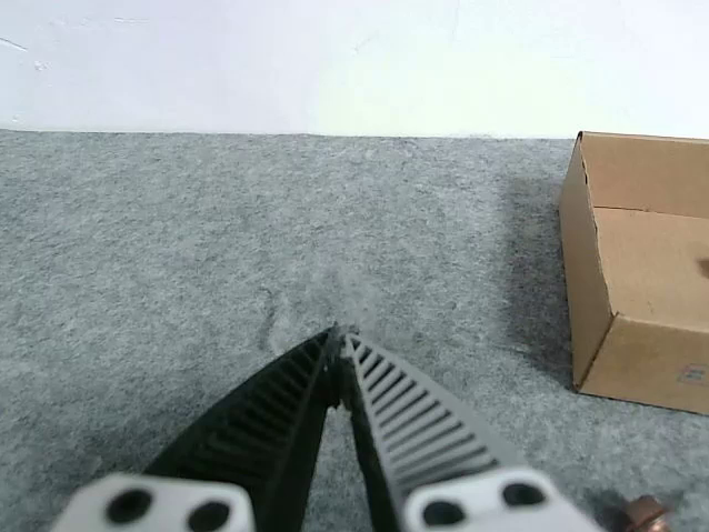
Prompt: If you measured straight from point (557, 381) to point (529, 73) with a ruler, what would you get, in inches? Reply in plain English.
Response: Point (557, 381) and point (529, 73) sit about 9.3 in from each other.

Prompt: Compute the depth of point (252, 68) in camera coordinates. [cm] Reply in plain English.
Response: Point (252, 68) lies at roughly 38.7 cm from the camera.

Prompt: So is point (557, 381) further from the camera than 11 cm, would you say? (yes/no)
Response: yes

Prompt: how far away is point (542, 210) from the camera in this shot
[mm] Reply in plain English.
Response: From the lens, point (542, 210) is about 327 mm away.

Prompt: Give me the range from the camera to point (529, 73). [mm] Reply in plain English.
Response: From where the picture was taken, point (529, 73) is about 365 mm away.

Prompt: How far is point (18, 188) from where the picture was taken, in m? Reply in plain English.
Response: Point (18, 188) has a depth from the camera of 0.374 m.

